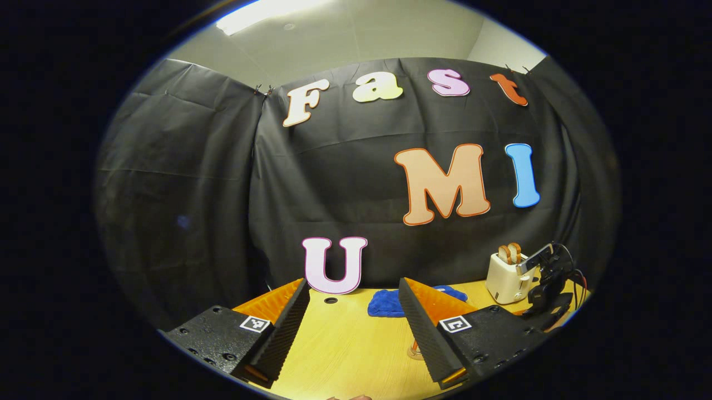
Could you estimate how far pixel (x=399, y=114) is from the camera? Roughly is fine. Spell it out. Sixty-five centimetres
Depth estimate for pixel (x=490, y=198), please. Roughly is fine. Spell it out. Fifty-four centimetres
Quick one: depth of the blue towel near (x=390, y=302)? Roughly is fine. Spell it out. Fifty centimetres
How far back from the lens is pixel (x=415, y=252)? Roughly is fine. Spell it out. Sixty-three centimetres
